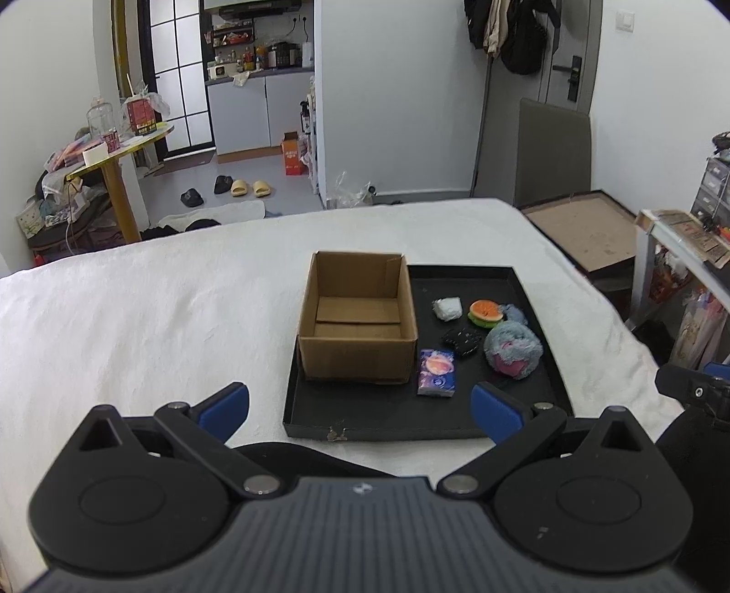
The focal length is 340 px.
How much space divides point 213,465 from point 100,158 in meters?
1.144

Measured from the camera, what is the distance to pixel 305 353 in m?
0.425

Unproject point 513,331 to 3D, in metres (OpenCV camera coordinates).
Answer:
(0.234, 0.044, 0.482)

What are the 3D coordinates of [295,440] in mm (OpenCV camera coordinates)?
(-86, 179, 412)

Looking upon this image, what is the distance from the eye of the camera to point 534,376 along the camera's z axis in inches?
19.04

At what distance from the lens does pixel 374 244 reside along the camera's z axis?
0.775 m

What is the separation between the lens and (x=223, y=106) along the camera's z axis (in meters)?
2.262

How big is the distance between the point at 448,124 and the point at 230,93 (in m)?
1.769

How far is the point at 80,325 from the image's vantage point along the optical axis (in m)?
0.563

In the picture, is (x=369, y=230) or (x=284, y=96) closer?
(x=369, y=230)

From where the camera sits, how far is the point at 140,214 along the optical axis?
5.420ft

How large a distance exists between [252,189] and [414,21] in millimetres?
1459

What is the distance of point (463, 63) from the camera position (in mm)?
1412

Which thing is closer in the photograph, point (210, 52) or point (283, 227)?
point (283, 227)

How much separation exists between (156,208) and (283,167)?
3.273ft

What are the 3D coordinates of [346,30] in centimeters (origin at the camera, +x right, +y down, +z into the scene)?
(-6.8, -131.0, 124.3)

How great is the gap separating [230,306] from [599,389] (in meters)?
0.686

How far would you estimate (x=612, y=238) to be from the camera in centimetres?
78.7

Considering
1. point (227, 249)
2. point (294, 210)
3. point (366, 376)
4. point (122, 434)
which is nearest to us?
point (122, 434)

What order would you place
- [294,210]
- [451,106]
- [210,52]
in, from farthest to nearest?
1. [210,52]
2. [294,210]
3. [451,106]

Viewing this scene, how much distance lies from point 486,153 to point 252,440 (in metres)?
1.908

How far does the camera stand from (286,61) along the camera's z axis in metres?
2.296

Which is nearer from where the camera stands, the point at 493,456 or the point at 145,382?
the point at 493,456
